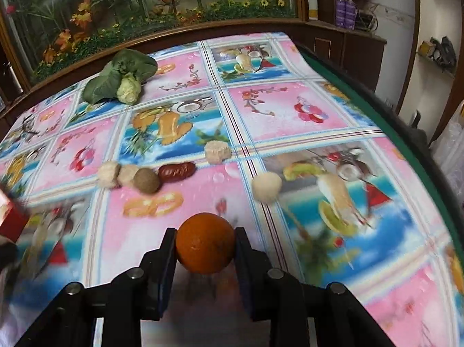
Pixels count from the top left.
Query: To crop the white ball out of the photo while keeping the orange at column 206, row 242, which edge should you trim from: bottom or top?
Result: top
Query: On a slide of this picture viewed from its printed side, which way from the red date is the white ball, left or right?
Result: right
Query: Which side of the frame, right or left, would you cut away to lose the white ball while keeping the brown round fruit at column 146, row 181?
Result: right
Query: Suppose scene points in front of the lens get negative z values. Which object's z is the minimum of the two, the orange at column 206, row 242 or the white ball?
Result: the white ball
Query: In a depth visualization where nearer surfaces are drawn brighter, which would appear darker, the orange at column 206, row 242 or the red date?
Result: the red date
